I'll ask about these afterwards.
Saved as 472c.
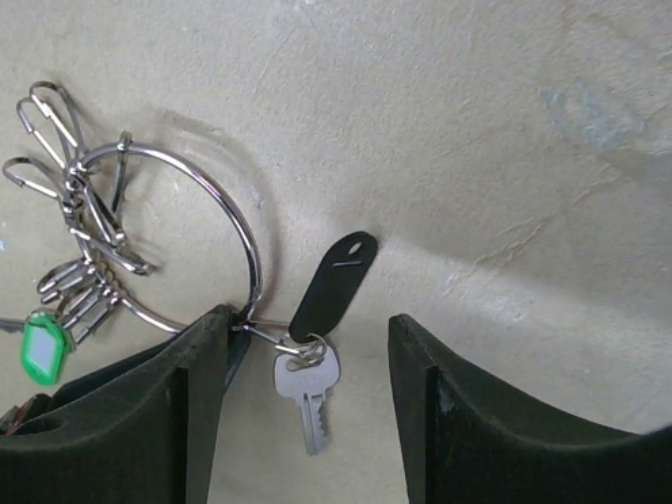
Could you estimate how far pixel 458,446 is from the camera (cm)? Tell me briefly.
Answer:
Looks like 8.0 cm.
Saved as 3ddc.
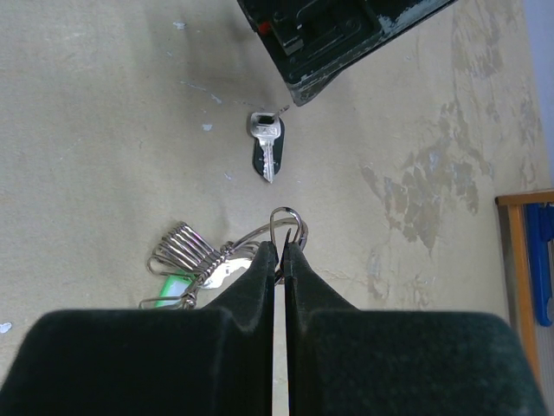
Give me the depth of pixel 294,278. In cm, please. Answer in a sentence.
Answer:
It's about 9.9 cm away.
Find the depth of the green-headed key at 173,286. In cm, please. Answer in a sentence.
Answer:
Its depth is about 22.1 cm.
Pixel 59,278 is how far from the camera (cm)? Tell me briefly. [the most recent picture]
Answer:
19.2 cm or so.
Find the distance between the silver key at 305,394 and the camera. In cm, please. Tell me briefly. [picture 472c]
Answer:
Close to 21.1 cm.
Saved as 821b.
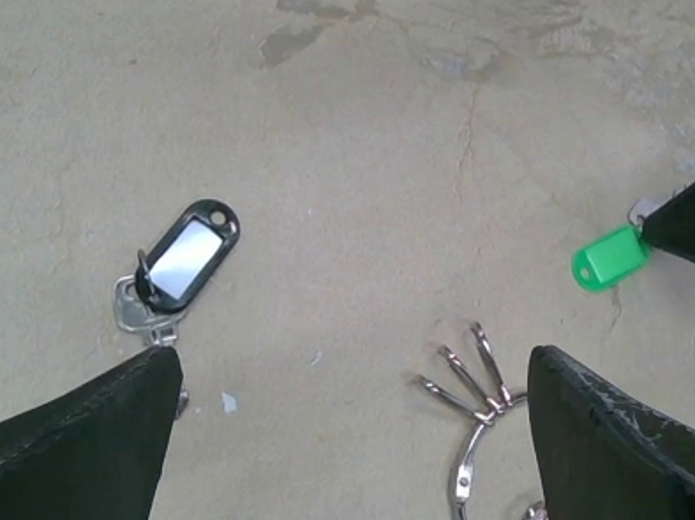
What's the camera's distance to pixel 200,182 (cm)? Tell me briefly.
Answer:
Roughly 26.9 cm from the viewpoint.
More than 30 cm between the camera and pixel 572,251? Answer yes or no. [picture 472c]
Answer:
no
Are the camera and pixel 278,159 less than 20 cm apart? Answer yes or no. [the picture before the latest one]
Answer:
no
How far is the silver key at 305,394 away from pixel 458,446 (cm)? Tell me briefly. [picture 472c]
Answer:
13.8 cm
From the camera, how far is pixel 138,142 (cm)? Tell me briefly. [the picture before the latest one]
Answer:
About 21.6 cm.
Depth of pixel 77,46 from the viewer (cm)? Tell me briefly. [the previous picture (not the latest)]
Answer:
About 20.2 cm from the camera.
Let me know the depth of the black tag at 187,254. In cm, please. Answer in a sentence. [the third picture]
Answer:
It's about 25.7 cm away.
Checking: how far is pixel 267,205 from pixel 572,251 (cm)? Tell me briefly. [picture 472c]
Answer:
Somewhere around 9.9 cm.
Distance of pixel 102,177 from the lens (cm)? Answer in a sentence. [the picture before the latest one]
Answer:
I'd estimate 20.5 cm.
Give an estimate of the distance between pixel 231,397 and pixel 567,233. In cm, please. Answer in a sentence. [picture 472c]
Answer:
I get 15.0 cm.
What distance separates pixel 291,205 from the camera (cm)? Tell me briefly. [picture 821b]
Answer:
Roughly 27.9 cm from the viewpoint.
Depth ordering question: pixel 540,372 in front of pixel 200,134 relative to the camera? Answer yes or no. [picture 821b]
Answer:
yes
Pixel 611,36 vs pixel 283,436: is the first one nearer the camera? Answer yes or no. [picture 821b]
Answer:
no
